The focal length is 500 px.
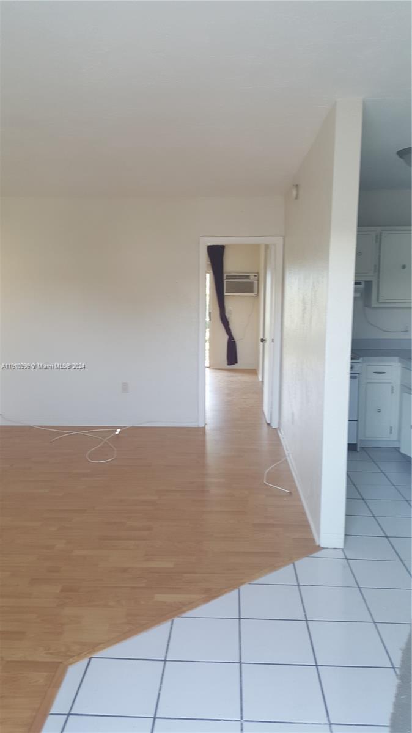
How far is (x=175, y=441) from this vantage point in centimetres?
494

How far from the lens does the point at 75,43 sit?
1972mm

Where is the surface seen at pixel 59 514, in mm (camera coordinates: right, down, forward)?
(-972, 984, 3299)

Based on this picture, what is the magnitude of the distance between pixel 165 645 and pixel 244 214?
13.6ft

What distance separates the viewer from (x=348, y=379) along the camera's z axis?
269 cm

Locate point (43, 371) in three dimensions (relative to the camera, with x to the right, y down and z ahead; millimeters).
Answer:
(-1743, 49, 5336)

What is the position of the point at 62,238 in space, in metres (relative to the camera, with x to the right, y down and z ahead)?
(-1.49, -1.33, 5.18)

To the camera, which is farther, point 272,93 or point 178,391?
point 178,391

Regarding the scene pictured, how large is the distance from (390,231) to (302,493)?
260 cm

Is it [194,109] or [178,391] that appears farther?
[178,391]

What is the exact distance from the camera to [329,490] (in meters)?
2.79

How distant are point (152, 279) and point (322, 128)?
2.69 m

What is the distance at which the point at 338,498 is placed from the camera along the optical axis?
2.79 meters

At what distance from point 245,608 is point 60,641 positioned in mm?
825

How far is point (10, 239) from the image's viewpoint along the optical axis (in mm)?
5172

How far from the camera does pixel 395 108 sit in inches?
103

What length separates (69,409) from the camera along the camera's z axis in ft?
17.8

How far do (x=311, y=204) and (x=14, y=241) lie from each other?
3.29 metres

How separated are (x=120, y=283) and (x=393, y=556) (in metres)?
3.70

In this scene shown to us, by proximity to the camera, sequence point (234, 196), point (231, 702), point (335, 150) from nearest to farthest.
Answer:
point (231, 702) → point (335, 150) → point (234, 196)

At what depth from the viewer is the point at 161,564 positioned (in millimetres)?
2693

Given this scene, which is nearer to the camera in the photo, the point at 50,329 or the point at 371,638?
the point at 371,638

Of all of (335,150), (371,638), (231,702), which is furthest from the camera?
(335,150)
